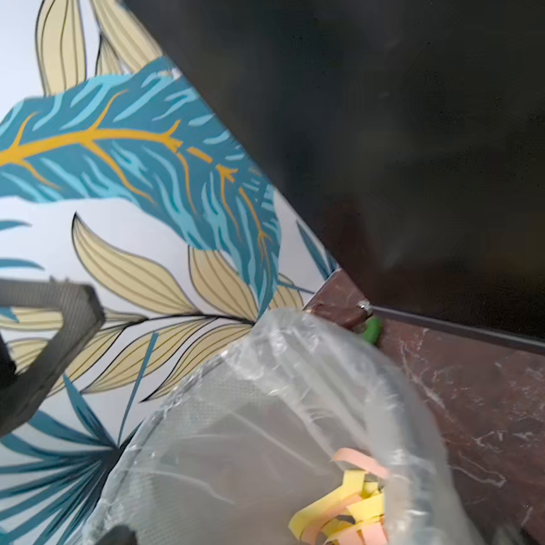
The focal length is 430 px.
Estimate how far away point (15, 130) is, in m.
0.499
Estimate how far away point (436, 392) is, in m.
0.515
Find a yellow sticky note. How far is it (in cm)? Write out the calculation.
Pixel: (354, 476)
Edges: (292, 532), (364, 472)
Size in pixels = √((364 - 292)² + (532 - 472)²) = 94 px
Real size ≈ 9.1 cm
Distance from the camera = focal length · real size / size in pixels = 430 · 9.1 / 94 = 41.6 cm
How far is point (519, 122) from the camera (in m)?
0.159
